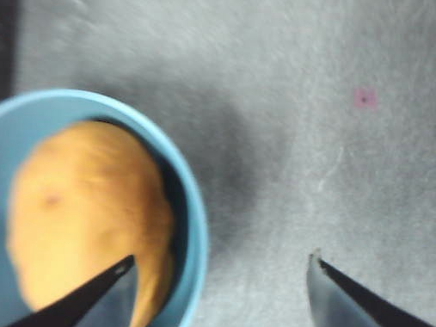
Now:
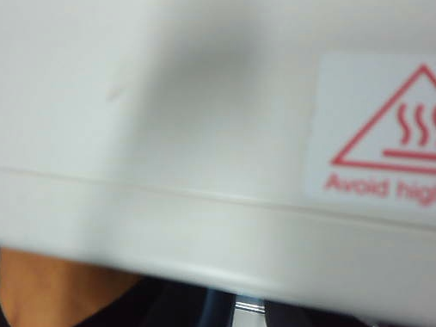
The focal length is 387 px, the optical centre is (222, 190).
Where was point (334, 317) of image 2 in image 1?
on the gripper
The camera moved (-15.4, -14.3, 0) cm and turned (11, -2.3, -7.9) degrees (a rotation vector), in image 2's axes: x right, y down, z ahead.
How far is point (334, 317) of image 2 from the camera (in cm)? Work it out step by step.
Same point in image 1: it moves with the camera, so can't triangulate
Estimated depth: about 7.2 cm
